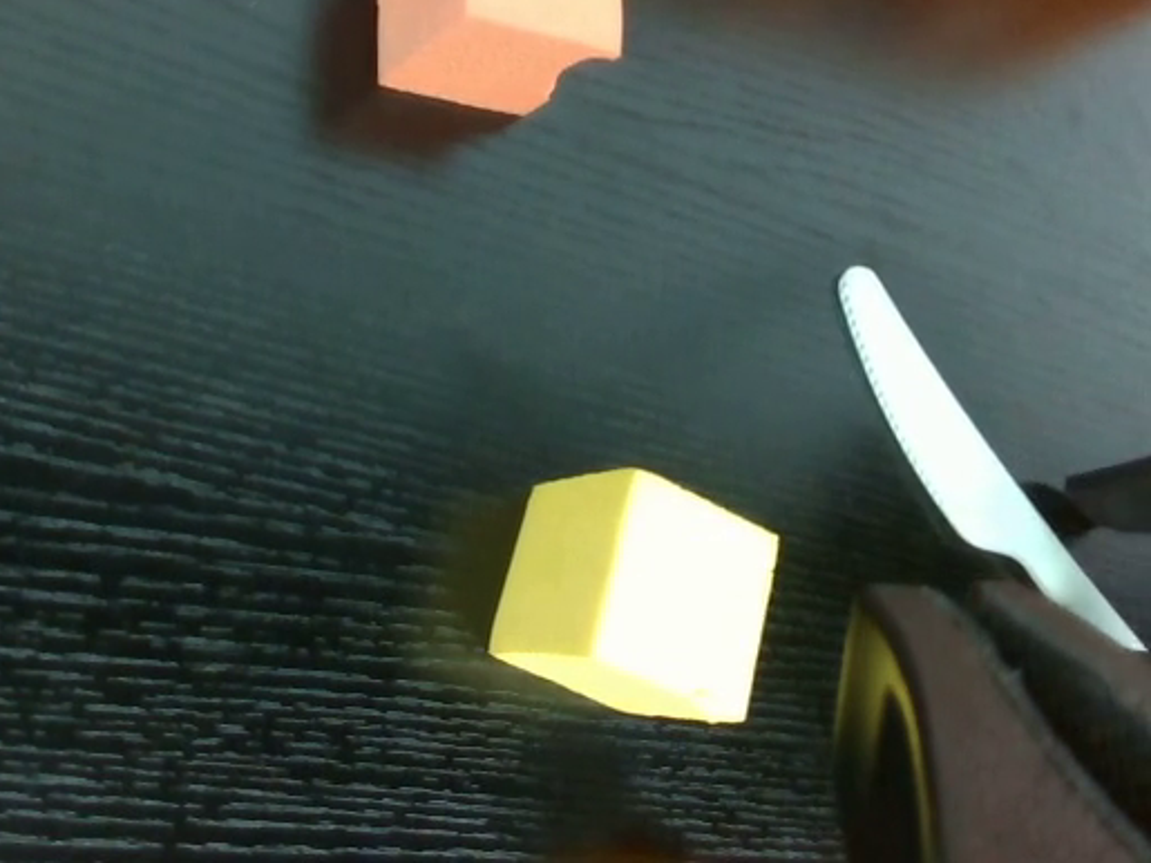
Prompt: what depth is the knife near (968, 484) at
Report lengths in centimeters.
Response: Roughly 34.4 centimeters.

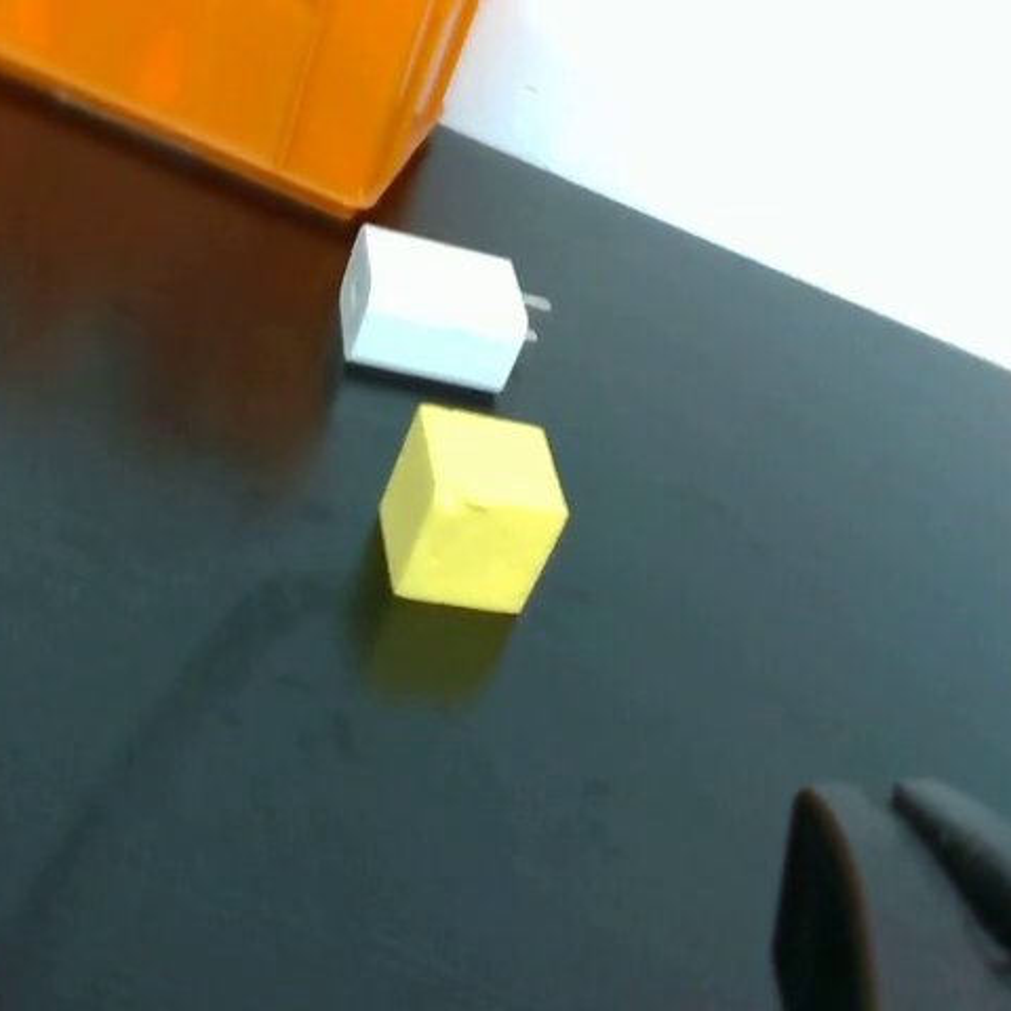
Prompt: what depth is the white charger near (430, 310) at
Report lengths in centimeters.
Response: Roughly 39.9 centimeters.

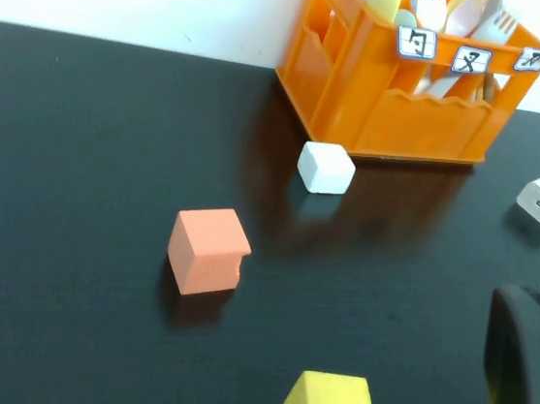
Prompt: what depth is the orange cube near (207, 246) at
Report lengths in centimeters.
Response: Roughly 34.5 centimeters.

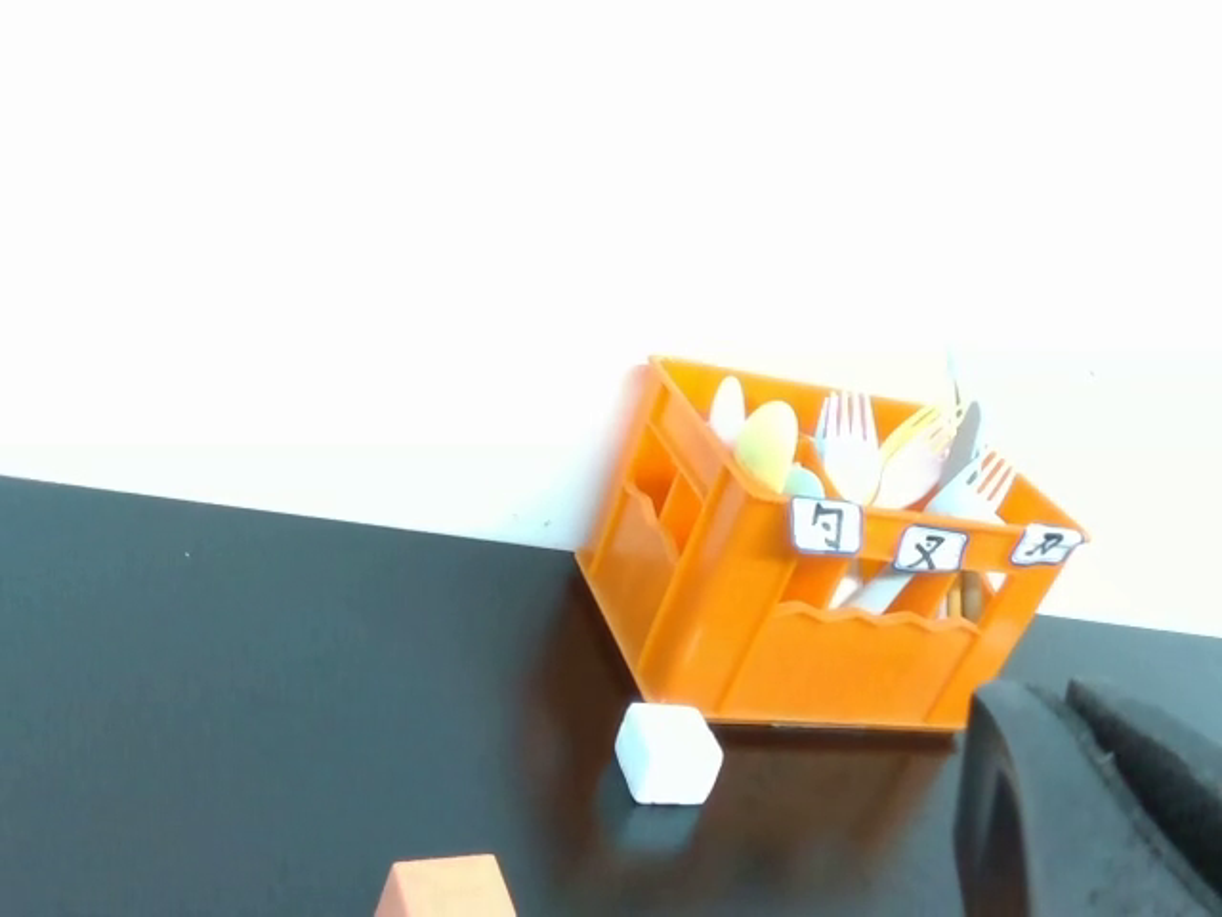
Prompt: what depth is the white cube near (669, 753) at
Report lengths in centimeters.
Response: Roughly 50.7 centimeters.

